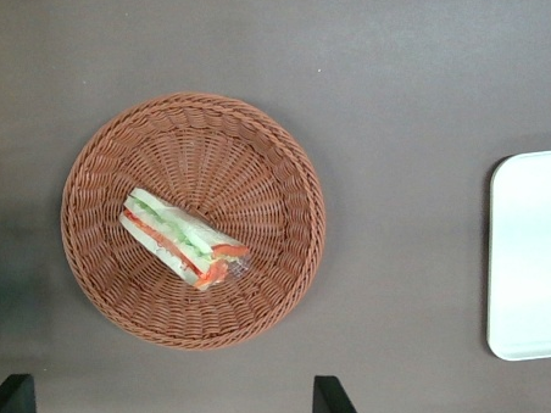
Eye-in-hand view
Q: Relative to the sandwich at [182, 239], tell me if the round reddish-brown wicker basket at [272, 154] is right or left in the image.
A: right
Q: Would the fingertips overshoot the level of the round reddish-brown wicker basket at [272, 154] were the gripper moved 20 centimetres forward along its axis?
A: no
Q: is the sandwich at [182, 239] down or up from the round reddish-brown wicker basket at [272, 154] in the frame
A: down
